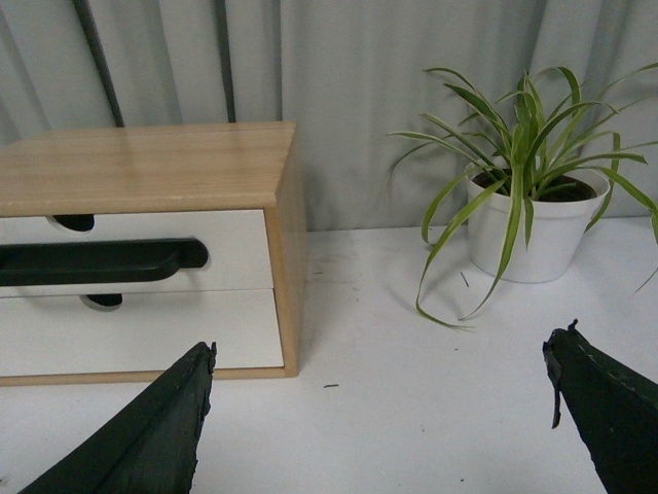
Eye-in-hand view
the handle lateral displacement from the jaws ... left 0.181 m
distance from fingertips to the drawer seen at (53,334) ... 0.422 m
gripper advance needed to reach the handle ... 0.206 m
